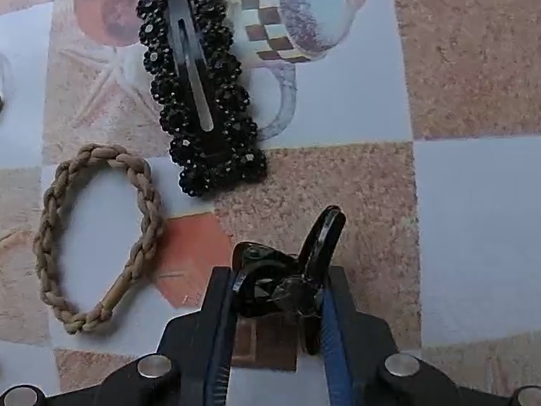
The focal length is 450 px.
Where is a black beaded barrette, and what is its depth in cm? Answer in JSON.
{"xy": [187, 37], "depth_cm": 13.9}
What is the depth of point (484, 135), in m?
0.13
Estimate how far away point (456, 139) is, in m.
0.13
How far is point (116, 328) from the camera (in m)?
0.14
